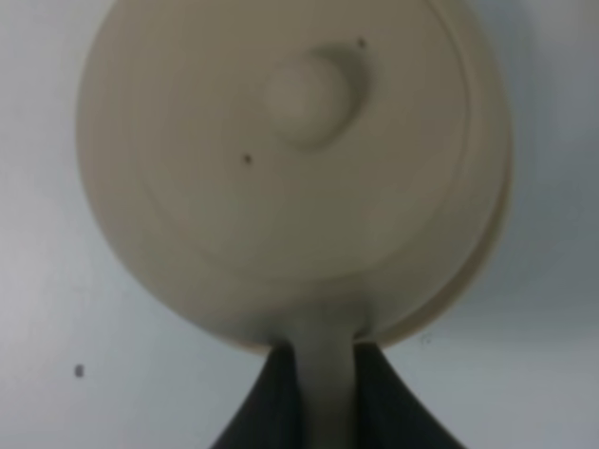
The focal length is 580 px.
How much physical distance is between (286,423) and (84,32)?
0.128 m

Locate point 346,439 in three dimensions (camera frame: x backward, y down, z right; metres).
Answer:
(-0.104, 0.038, 0.009)

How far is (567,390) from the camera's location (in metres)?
0.179

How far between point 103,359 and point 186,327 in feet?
0.091

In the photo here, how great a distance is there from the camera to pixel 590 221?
0.169 m

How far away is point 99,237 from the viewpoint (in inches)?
6.91

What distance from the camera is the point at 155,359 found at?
18.2 cm

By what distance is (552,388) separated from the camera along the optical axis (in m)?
0.179

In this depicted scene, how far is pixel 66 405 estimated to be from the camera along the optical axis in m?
0.185

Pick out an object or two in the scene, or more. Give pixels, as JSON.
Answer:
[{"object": "brown teapot", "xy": [281, 187]}]

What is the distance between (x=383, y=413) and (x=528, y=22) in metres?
0.122

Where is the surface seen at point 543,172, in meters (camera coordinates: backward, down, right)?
(-0.167, -0.015, 0.070)

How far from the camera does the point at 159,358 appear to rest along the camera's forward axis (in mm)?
182

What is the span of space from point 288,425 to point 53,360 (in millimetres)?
121

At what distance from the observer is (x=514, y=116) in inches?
6.48
